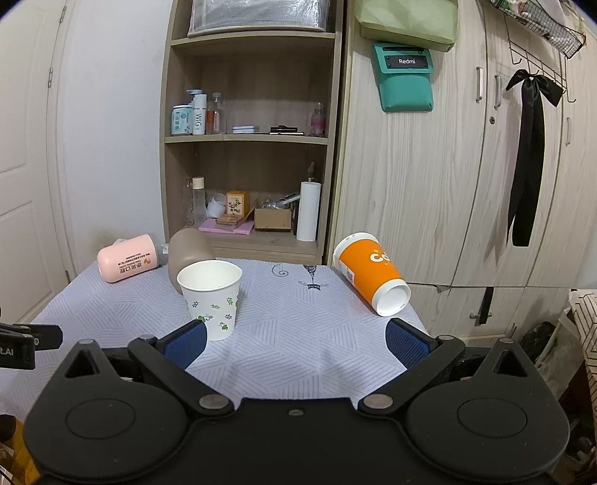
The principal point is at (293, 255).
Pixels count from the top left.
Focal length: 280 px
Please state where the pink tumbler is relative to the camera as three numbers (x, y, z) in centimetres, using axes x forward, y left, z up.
39.3, 27.0, 0.1

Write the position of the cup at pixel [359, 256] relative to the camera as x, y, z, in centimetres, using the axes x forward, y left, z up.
42.5, -10.1, 0.3

